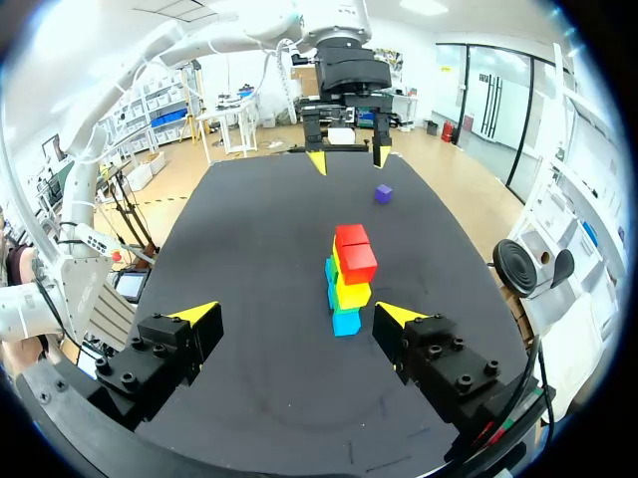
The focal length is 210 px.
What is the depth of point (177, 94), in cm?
294.6
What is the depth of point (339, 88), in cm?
20.4
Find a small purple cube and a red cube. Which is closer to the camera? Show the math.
Small purple cube: at (384, 191), depth ≈ 45.8 cm
Red cube: at (357, 259), depth ≈ 20.3 cm
Comparison: 20.3 < 45.8
Closer: red cube
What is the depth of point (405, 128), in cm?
367.4
